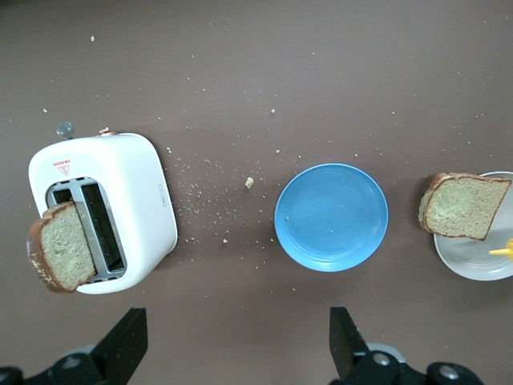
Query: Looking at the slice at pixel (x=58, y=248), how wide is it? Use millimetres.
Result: 78 mm
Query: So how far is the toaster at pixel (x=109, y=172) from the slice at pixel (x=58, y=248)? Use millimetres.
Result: 112 mm
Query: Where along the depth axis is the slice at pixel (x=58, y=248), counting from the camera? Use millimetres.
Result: 381 mm
